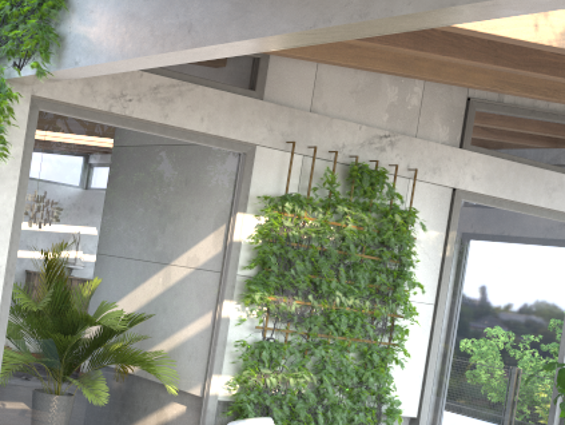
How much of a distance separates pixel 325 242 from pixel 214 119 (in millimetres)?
1263

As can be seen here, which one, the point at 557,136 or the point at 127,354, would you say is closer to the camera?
the point at 127,354

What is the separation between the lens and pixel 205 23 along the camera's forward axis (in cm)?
560

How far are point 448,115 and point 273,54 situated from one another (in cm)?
210

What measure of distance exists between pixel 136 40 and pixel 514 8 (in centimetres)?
252

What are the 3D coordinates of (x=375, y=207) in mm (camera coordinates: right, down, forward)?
(714, -31, 9301)

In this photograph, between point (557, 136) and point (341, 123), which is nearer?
point (341, 123)

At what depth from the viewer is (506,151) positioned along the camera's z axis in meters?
10.3

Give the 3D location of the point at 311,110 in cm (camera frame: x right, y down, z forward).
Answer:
(21, -77, 908)

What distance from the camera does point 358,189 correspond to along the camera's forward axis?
9214 millimetres

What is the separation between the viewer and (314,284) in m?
9.00

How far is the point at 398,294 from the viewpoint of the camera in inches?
365

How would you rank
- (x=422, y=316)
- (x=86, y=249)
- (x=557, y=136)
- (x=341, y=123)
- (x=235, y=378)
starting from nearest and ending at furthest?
(x=86, y=249) → (x=235, y=378) → (x=341, y=123) → (x=422, y=316) → (x=557, y=136)

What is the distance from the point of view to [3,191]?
7632mm

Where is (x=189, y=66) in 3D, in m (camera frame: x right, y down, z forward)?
(-0.67, -1.04, 8.48)

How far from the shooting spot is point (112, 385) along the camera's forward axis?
822 cm

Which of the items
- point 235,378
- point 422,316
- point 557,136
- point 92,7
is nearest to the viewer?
point 92,7

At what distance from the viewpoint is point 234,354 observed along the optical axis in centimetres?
877

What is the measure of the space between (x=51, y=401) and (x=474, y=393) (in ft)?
12.9

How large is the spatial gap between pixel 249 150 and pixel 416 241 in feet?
5.21

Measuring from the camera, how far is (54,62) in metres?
6.97

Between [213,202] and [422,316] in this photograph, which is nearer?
[213,202]

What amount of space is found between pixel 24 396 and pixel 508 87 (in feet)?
14.5
